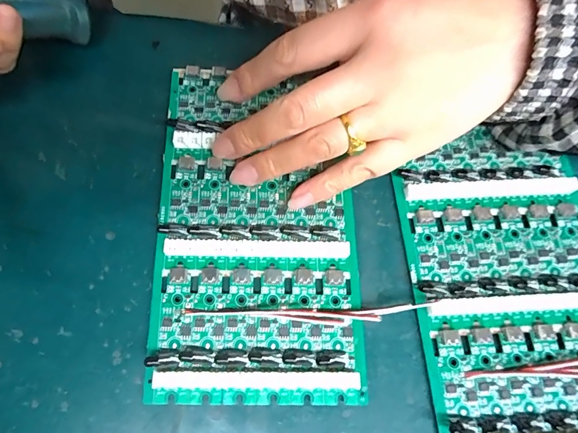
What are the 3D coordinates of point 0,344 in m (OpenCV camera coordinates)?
(-0.139, 0.062, 0.165)

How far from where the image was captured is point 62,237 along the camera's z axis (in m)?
0.186

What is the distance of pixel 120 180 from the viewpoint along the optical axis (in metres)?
0.202

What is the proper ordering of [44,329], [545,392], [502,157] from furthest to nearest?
[502,157] → [545,392] → [44,329]

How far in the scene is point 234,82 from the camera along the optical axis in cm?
20.0

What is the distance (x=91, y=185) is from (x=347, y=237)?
0.146 meters

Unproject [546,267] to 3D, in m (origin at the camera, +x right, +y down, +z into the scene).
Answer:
(0.136, 0.027, 0.211)

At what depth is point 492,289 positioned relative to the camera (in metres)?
0.202

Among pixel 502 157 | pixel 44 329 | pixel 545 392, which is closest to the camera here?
pixel 44 329

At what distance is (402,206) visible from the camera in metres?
0.216

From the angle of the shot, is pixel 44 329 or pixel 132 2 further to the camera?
pixel 132 2

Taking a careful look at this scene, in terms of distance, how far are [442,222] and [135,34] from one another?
0.223 m

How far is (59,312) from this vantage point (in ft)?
0.570

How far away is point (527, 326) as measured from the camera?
20.1 centimetres

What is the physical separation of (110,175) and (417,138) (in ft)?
0.539

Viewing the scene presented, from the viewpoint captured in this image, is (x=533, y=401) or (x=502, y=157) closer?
(x=533, y=401)

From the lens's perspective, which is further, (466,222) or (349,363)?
(466,222)

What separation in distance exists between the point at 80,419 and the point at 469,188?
23.3 centimetres

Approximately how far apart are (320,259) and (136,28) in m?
0.191

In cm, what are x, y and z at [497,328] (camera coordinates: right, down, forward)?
(10.5, 5.7, 19.9)

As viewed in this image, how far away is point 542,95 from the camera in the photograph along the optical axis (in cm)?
18.2

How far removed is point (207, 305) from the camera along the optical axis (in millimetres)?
183
